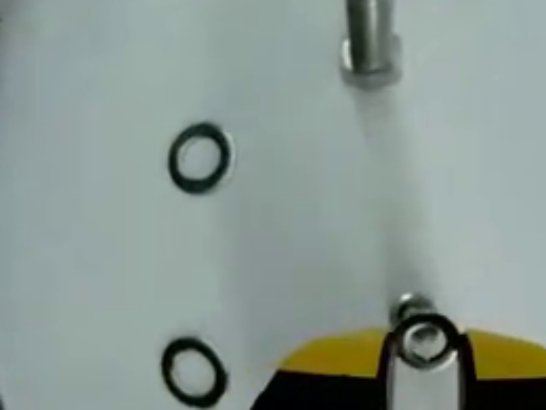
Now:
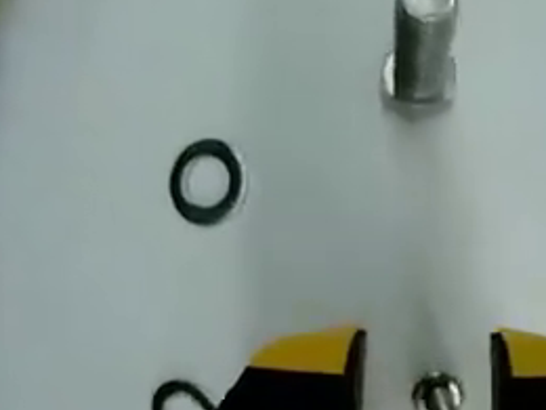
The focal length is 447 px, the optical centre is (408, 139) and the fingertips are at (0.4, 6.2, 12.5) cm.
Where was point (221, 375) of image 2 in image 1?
[225, 331]
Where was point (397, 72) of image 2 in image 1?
[353, 51]
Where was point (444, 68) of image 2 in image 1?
[391, 43]
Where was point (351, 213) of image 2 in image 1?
[324, 172]
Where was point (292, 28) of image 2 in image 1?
[262, 24]
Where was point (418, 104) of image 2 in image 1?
[373, 75]
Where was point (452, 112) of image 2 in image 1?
[403, 80]
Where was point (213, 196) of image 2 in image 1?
[206, 169]
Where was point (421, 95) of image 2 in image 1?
[374, 68]
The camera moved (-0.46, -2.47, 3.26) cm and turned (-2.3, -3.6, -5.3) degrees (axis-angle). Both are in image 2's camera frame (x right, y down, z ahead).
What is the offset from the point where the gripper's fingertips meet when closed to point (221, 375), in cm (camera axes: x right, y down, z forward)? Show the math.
Match in image 1: (225, 331)
Lens distortion: too large to triangulate
Estimated depth ~ 15.0 cm
Right of the camera ~ -7.5 cm
Down from the camera ~ 9.5 cm
From the fingertips = (right, down, depth) - fingertips = (-7.5, 9.5, 15.0) - (0.4, 6.2, 12.5) = (-7.9, 3.3, 2.5) cm
Between the fingers? no
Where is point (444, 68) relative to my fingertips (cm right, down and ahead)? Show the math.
Match in image 1: (391, 43)
Lens distortion: small
Corrected for the turn = (391, 43) rotated by (2.3, 3.6, 5.3) degrees = (429, 24)
Disparity in y = 24 - 68 = -44 px
Pixels from centre = 24 - 139 = -115 px
Depth = (focal length * move down - pixels from centre * move ahead) / disparity = (447 * (-2.47) - (-115) * 3.26) / (-44) = (-1104.09 - (-374.9)) / (-44) = -729.19 / (-44) = 16.6 cm
Right of the camera = (x - centre x) * depth / focal length = (444 - 408) * 16.6 / 447 = 1.3 cm
Down from the camera = (y - centre y) * depth / focal length = (68 - 139) * 16.6 / 447 = -2.6 cm
From the fingertips = (right, down, depth) - fingertips = (1.3, -2.6, 16.6) - (0.4, 6.2, 12.5) = (0.9, -8.8, 4.1) cm
Between the fingers? no
